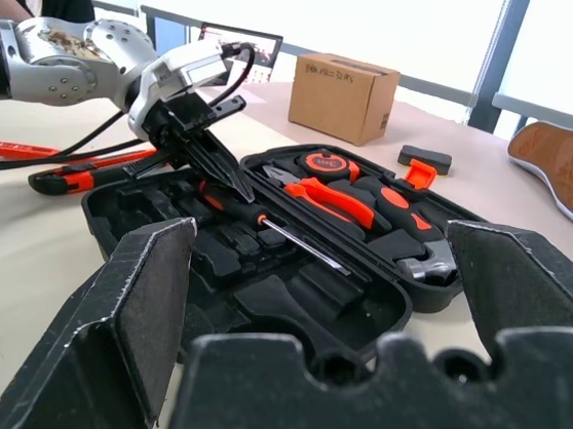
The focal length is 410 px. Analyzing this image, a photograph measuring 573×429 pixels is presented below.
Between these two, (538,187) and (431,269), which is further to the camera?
(538,187)

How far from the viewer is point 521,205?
19.25 inches

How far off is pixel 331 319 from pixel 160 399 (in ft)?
0.645

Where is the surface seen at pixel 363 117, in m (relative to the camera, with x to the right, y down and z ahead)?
(0.108, -0.137, 0.569)

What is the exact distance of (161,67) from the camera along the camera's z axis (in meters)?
0.288

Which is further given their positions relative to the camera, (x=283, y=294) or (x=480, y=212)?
(x=480, y=212)

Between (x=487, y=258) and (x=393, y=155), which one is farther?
(x=393, y=155)

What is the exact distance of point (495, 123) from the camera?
33.57 inches

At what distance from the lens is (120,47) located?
0.326m

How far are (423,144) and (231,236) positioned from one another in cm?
45.0

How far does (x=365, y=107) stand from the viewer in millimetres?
562

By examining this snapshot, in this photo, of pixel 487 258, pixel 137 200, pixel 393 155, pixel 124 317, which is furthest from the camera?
pixel 393 155

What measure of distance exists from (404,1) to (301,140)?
517 millimetres

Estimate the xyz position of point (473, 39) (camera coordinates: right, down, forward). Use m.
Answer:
(0.384, -0.360, 0.822)

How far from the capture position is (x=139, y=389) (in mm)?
65

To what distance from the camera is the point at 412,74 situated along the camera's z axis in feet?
2.971

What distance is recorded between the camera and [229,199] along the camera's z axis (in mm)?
347

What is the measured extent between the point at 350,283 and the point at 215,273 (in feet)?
0.310

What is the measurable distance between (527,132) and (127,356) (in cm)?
62.3

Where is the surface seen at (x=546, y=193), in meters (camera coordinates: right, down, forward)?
(0.348, -0.028, 0.530)

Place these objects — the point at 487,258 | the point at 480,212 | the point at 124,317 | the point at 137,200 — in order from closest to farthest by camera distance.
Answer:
the point at 124,317 → the point at 487,258 → the point at 137,200 → the point at 480,212

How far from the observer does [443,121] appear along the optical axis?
2.635ft

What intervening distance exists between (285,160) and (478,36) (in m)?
0.623
